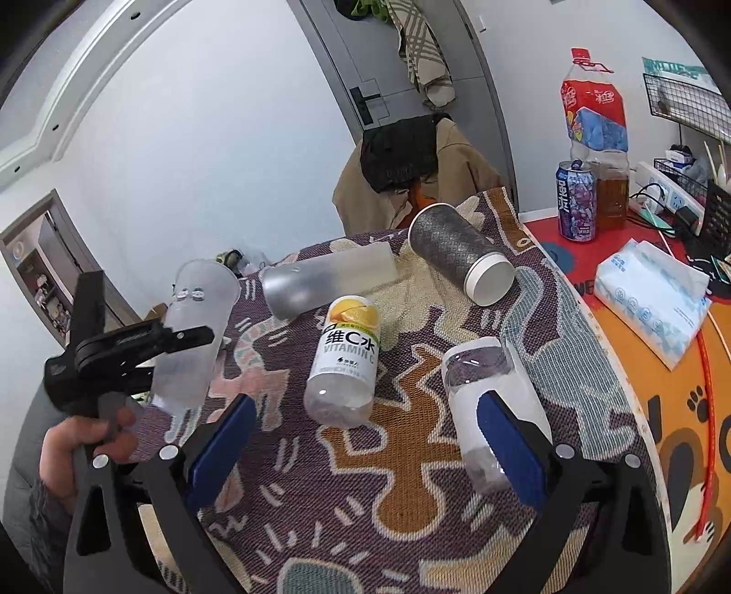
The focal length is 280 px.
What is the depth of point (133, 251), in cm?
180.8
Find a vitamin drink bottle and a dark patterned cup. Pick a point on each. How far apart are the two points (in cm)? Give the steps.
Vitamin drink bottle: at (345, 361), depth: about 24.6 cm
Dark patterned cup: at (457, 254), depth: about 29.9 cm
Offset in the image plane: about 16.2 cm
Depth offset = 29.9 - 24.6 = 5.3 cm
Total distance = sqrt(offset in the image plane^2 + depth offset^2) = sqrt(16.2^2 + 5.3^2) = 17.0 cm
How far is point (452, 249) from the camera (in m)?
0.307
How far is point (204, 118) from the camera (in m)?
1.223
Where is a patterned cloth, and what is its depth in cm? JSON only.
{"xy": [411, 457], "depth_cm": 21.6}
